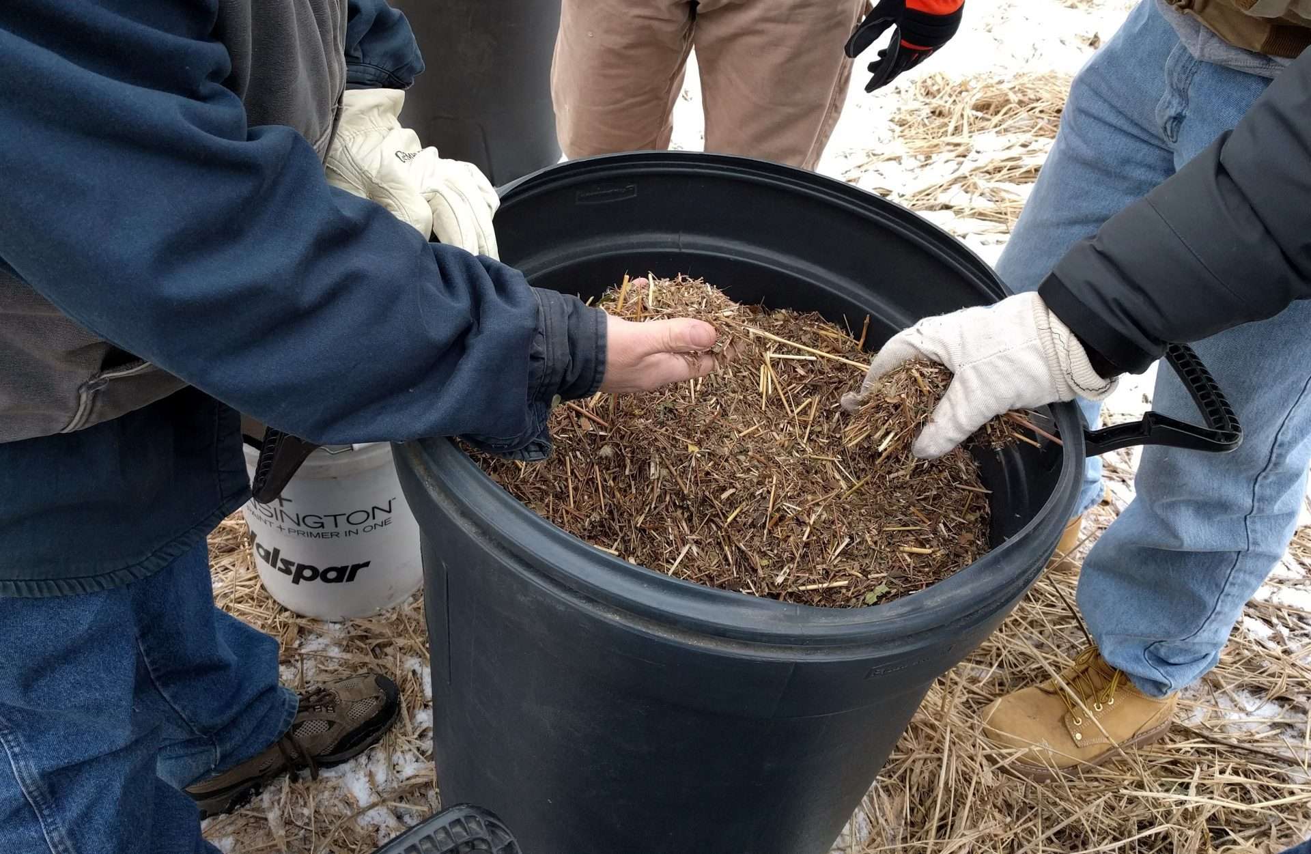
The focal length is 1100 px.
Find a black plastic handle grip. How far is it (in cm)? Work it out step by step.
Position in the image: (1171, 427)
Endpoints: (1084, 448), (1226, 400)
Size in the image = sqrt((1226 - 1084)^2 + (448 - 400)^2) = 150 px
True size ≈ 11.9 cm
Distance from the camera = focal length * true size / size in the image = 1100 * 11.9 / 150 = 87.3 cm
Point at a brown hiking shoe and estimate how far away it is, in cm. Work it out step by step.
Position in the image: (310, 739)
Endpoints: (199, 807), (396, 689)
Size in the image = sqrt((396 - 199)^2 + (807 - 689)^2) = 230 px
True size ≈ 25.3 cm
Distance from the camera = focal length * true size / size in the image = 1100 * 25.3 / 230 = 121.0 cm
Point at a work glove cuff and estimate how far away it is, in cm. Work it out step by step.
Position in the image: (1068, 356)
Endpoints: (1032, 295), (1098, 400)
Size in the image = sqrt((1098 - 1032)^2 + (400 - 295)^2) = 124 px
True size ≈ 10.2 cm
Distance from the camera = focal length * true size / size in the image = 1100 * 10.2 / 124 = 90.5 cm
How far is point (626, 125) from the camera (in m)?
1.547
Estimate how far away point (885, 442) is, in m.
0.998
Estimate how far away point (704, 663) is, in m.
0.733
